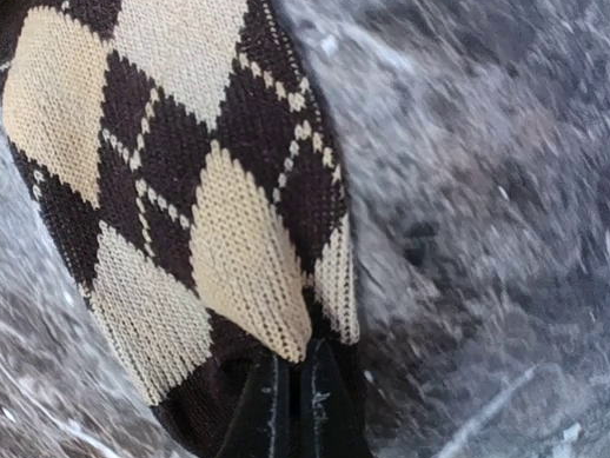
Tell me the distance from the viewpoint to the surface at [519, 221]. Answer in a sentence. Its depth is about 8.4 cm.
Distance of the surface at [164, 124] from the lens? Answer in a sentence. It's 8.3 cm away.
Find the depth of the surface at [63, 264]. Answer in a sentence. Its depth is about 9.5 cm.
What's the range from the camera to the surface at [277, 95]? Answer in a sentence. I'd say 8.1 cm.
is the surface at [141, 159] closer than 5 cm to the camera
Answer yes or no. no
Say how far the surface at [63, 264] is from the surface at [164, 124]. Answer in a sentence. I'd say 4.9 cm.
Measure the straight-line distance from the surface at [141, 159] to the surface at [277, 95]. Tell me briefly. Around 3.3 cm, point to point.
Can you tell how far the surface at [435, 203] is from the camera? Tell me briefly. 8.5 cm, roughly.
